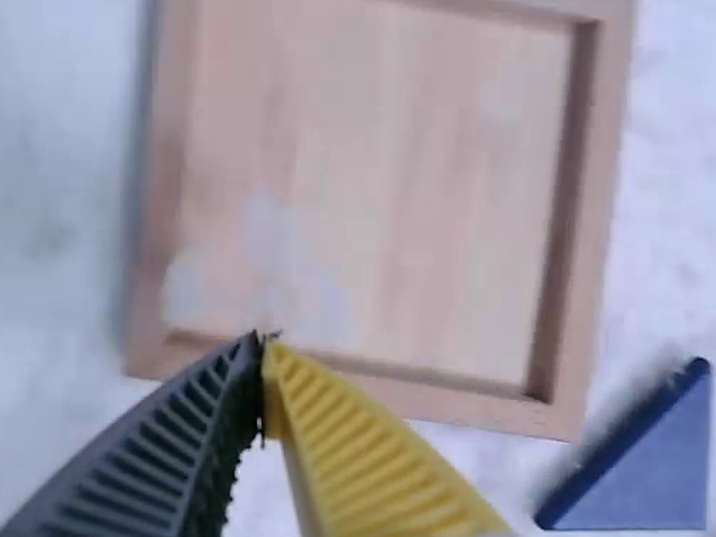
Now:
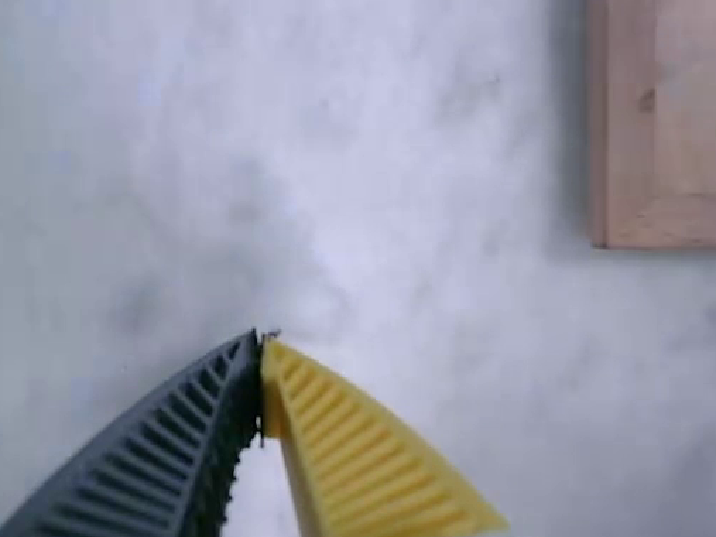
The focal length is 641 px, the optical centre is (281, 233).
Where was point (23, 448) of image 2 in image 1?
out of view
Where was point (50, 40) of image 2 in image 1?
out of view
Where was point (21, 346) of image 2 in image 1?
out of view
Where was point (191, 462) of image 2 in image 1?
on the gripper
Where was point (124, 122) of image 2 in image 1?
out of view
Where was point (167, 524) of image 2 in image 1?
on the gripper
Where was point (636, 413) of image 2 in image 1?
hidden
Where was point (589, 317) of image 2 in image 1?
hidden
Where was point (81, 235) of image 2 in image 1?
out of view
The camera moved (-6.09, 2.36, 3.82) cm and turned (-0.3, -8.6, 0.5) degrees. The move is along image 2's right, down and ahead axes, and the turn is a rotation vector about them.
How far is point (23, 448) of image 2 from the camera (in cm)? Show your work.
Same point in image 1: out of view, so can't triangulate
Depth by eye ≈ 14.1 cm
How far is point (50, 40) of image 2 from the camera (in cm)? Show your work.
Same point in image 1: out of view, so can't triangulate
Depth by eye ≈ 13.0 cm
